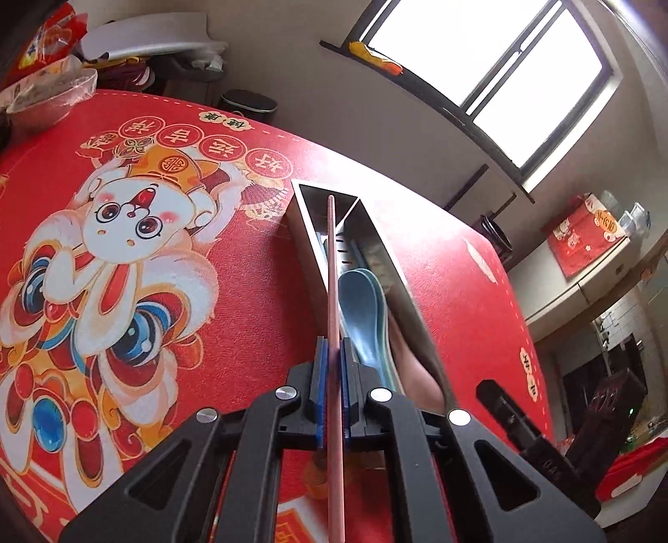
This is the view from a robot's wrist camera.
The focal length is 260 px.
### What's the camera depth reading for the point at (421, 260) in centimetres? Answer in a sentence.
The range from the camera to the point at (421, 260) is 37.0 centimeters.

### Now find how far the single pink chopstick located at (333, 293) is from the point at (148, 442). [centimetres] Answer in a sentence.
From the point at (148, 442) to the single pink chopstick located at (333, 293) it is 15.5 centimeters.

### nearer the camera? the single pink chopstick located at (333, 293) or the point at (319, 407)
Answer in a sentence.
The single pink chopstick located at (333, 293) and the point at (319, 407) differ in depth, and the closer of them is the point at (319, 407).

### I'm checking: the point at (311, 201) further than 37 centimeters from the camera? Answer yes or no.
no

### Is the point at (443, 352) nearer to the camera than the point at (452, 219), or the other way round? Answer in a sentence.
Comparing the point at (452, 219) with the point at (443, 352), the nearer to the camera is the point at (443, 352).

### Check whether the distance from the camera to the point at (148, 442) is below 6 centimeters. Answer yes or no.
no

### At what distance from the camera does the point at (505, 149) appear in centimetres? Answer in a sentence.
The camera is separated from the point at (505, 149) by 119.6 centimeters.

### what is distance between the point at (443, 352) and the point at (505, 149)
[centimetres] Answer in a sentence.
Taking depth into account, the point at (443, 352) and the point at (505, 149) are 159.9 centimeters apart.

